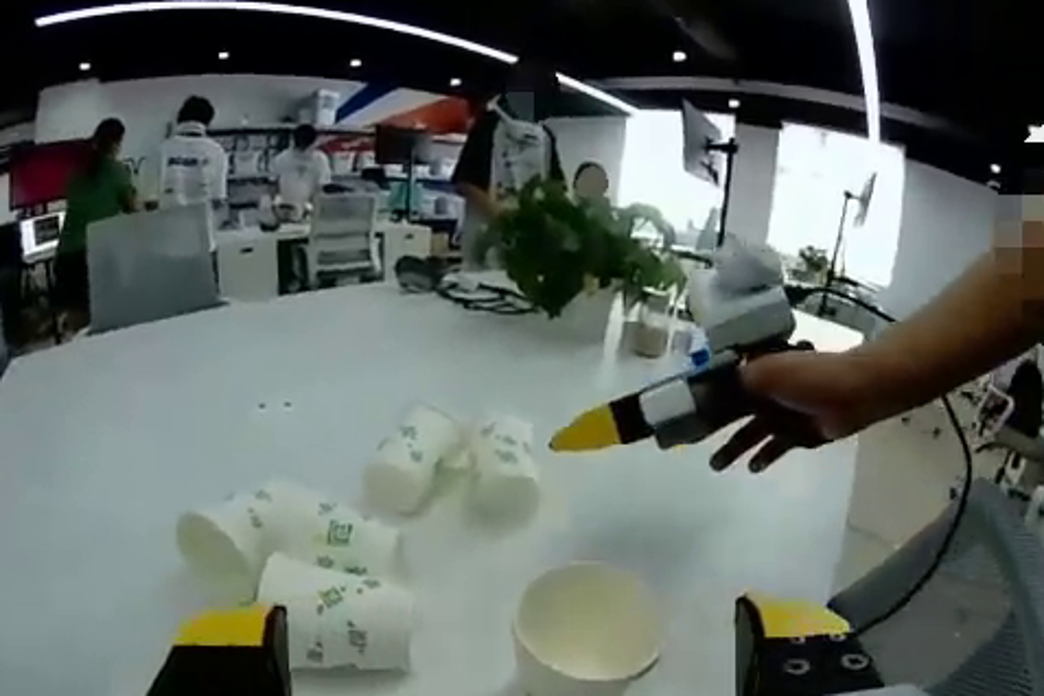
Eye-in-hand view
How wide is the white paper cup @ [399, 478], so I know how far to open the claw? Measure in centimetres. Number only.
5.4
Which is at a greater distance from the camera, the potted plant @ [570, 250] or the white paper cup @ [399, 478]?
potted plant
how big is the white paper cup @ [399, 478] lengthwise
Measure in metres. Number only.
0.099
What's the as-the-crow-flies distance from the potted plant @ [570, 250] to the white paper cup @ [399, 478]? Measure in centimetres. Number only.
52.4
